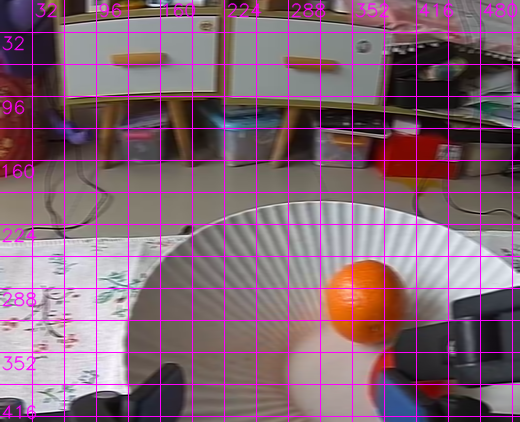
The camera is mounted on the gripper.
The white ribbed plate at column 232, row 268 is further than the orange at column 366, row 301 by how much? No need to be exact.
around 4 cm
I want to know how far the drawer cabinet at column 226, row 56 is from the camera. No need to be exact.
around 97 cm
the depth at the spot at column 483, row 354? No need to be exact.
around 8 cm
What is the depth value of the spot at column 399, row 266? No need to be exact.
around 25 cm
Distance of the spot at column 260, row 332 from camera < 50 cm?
yep
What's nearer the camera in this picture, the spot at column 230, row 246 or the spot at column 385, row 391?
the spot at column 385, row 391
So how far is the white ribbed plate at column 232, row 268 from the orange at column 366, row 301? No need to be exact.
around 7 cm
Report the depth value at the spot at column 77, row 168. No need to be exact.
around 111 cm
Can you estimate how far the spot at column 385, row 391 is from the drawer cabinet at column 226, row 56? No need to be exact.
around 95 cm
